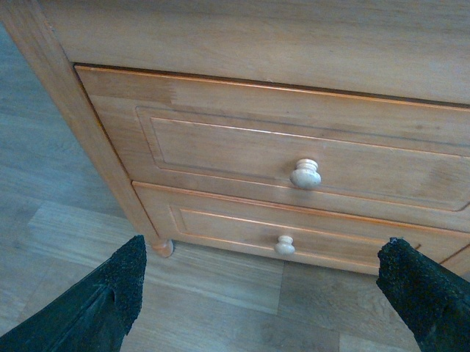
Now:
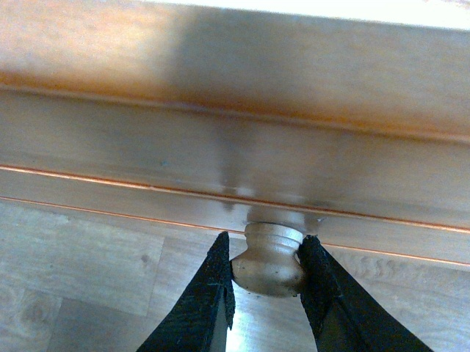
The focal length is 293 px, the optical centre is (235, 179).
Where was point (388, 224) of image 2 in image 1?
out of view
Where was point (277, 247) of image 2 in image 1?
out of view
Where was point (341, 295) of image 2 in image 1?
on the gripper
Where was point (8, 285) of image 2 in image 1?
out of view
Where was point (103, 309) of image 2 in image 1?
out of view
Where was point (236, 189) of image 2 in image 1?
out of view
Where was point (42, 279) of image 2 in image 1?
out of view
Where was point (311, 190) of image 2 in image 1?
out of view
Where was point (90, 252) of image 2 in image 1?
out of view
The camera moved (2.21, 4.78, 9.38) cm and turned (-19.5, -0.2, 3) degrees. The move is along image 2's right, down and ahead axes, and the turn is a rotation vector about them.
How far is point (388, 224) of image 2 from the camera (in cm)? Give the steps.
Same point in image 1: out of view, so can't triangulate
Estimated depth ≈ 8.1 cm
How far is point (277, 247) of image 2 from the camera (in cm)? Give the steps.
Same point in image 1: out of view, so can't triangulate
Estimated depth ≈ 8.5 cm
